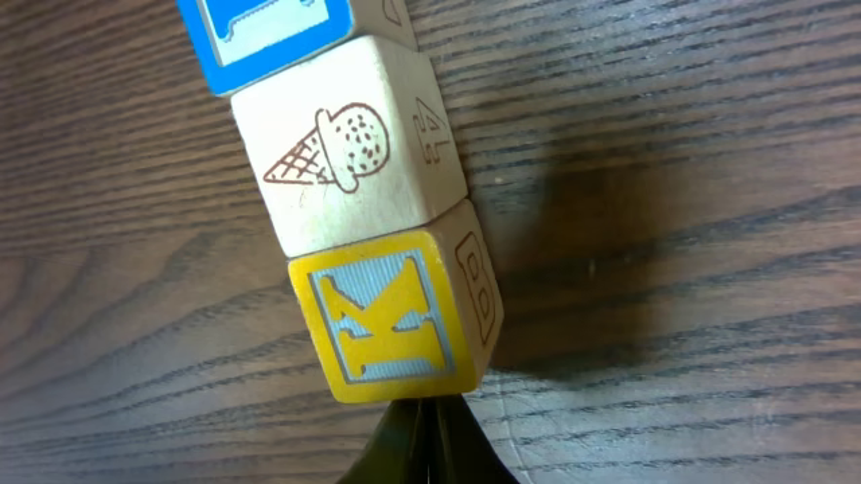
0.09 meters wide hole, the whitish block at (342, 121) pass or not
A: No B: Yes
B
Before I do anything, I need to know how wide the yellow-faced block at (396, 291) is.
A: 0.11 meters B: 0.04 meters C: 0.07 meters D: 0.02 meters
B
Give me the depth of the top block at (256, 35).
A: 0.21 meters B: 0.12 meters C: 0.07 meters
C
